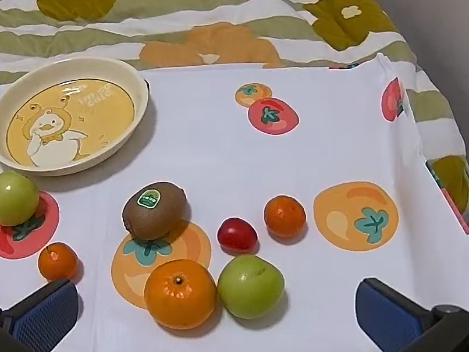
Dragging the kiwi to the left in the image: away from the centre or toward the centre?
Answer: Away from the centre
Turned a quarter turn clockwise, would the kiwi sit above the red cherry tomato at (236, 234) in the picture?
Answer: Yes
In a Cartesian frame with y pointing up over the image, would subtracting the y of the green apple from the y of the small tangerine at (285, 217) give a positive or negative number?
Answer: Positive
